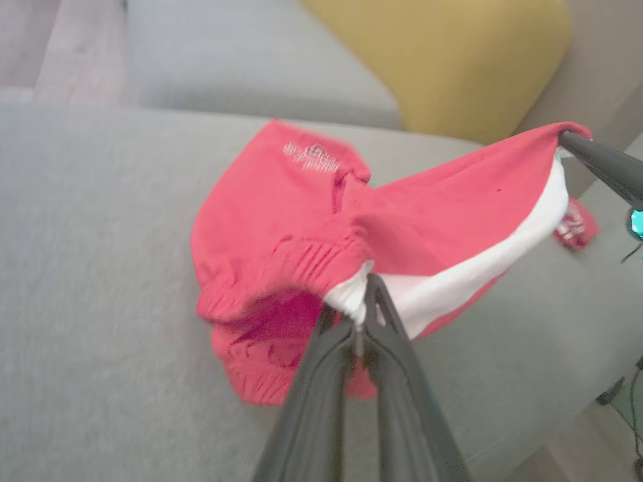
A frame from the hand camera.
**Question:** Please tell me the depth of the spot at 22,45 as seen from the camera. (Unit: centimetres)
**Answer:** 120.1 centimetres

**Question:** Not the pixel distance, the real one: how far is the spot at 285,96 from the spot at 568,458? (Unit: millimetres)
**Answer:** 1008 millimetres

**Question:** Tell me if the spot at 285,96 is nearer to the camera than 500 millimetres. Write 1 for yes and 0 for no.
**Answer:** 0

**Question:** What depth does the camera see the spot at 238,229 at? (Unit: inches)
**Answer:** 10.4 inches

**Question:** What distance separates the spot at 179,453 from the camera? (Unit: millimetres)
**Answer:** 190 millimetres

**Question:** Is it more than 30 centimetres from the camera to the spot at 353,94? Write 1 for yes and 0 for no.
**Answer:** 1

